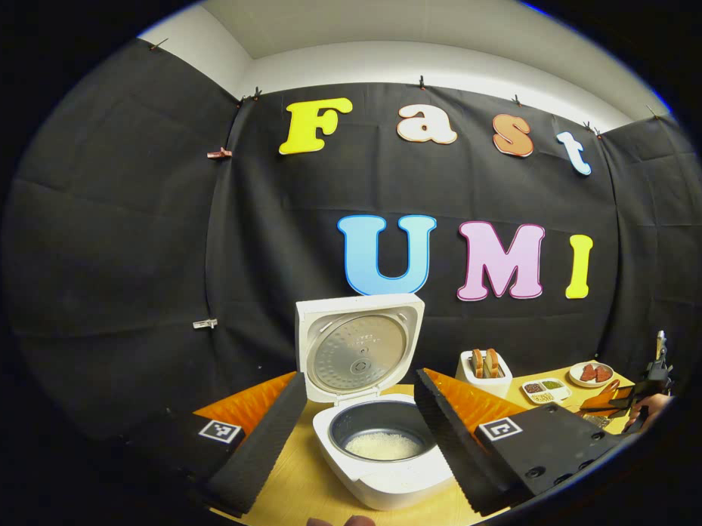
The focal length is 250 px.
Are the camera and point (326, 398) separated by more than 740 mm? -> no
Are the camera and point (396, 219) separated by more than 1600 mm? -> no
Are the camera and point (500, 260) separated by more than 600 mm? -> yes
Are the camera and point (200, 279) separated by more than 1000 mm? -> no
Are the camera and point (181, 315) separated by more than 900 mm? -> no
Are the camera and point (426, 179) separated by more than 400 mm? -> yes
